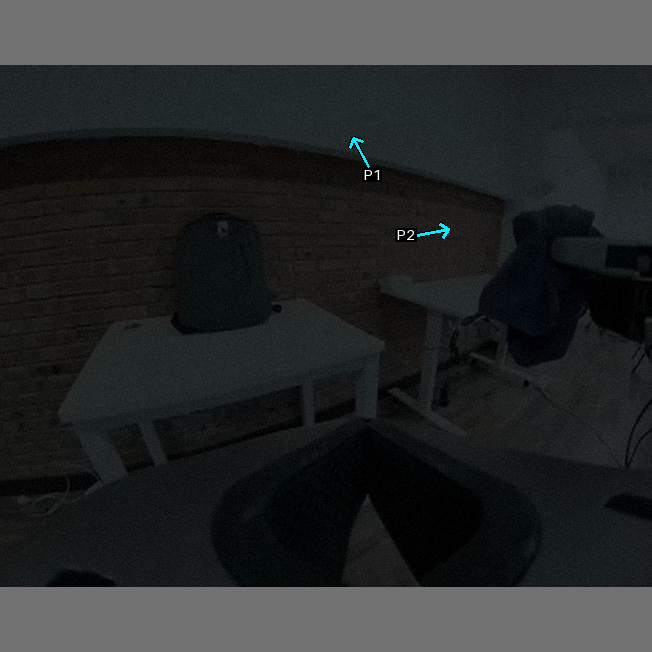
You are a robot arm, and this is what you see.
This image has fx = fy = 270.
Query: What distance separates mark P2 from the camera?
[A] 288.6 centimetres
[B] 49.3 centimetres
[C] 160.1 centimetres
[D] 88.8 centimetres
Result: [C] 160.1 centimetres
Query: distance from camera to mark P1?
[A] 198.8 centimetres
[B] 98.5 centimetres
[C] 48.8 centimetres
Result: [B] 98.5 centimetres
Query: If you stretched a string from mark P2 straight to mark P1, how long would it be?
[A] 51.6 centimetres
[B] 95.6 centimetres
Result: [B] 95.6 centimetres
